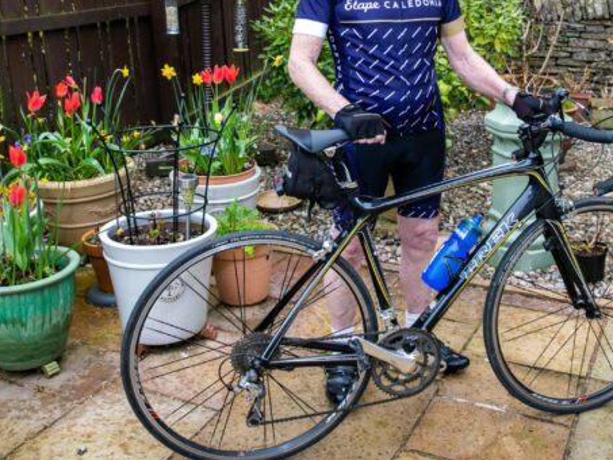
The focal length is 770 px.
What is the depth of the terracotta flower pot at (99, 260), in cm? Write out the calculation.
Edge pixels: (90, 228), (105, 293)
True size ≈ 29.3 cm
Apparent size = sqrt((105 - 90)^2 + (293 - 228)^2) = 67 px
Distance from the camera = focal length * true size / apparent size = 770 * 29.3 / 67 = 336.7 cm
